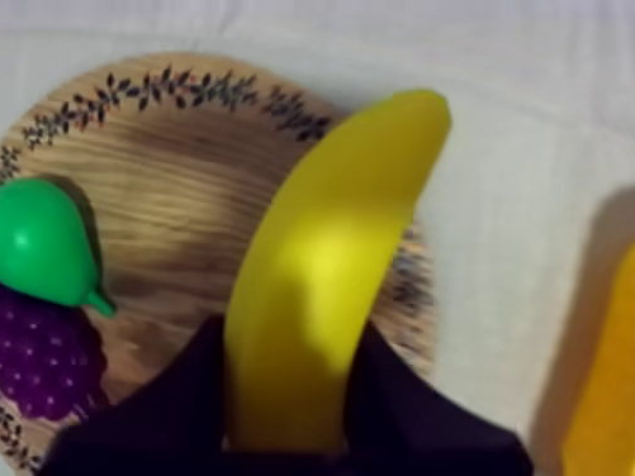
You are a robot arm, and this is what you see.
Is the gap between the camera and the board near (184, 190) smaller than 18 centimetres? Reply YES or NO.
NO
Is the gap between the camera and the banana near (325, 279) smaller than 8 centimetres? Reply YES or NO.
NO
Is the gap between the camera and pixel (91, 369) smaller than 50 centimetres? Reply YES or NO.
YES
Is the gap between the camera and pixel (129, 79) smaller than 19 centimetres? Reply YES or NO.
NO
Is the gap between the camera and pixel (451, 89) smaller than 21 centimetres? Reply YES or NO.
NO
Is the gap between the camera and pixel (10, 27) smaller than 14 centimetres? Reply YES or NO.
NO
